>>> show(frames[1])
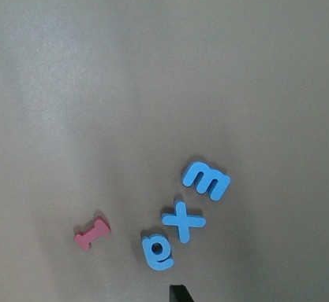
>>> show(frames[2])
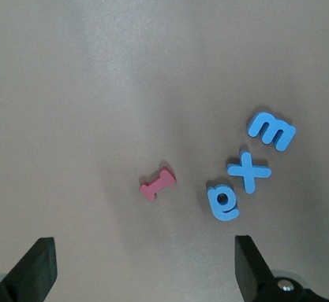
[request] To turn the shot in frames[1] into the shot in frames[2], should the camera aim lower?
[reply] yes
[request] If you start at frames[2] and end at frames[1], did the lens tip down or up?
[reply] up
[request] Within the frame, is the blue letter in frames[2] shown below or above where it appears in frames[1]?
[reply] above
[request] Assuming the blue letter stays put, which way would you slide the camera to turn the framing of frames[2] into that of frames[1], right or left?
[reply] right
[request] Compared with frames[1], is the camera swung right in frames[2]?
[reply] no
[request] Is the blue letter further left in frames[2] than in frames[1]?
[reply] no
